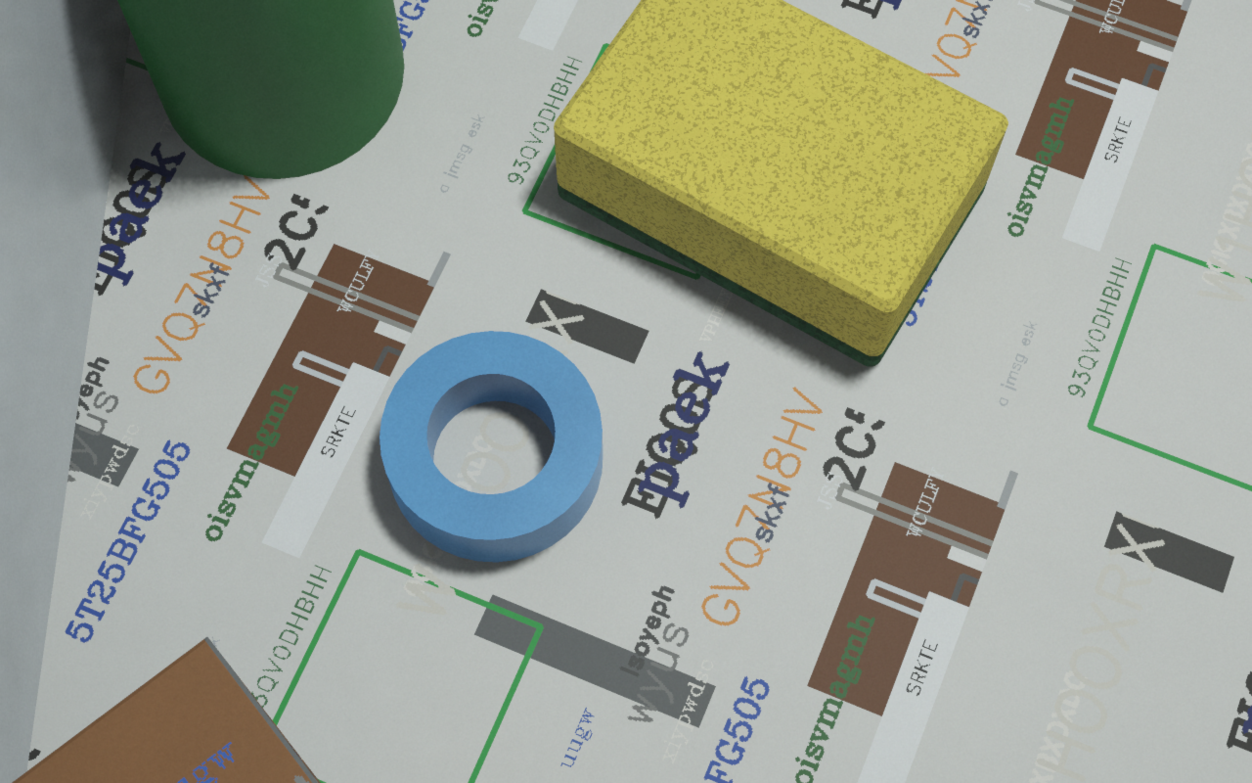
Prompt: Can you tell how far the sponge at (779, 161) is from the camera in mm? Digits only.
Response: 499

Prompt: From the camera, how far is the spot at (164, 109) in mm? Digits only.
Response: 541

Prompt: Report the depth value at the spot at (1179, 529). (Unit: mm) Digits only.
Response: 504

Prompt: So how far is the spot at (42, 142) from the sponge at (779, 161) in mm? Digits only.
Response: 181

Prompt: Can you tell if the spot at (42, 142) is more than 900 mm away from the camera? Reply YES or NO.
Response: NO

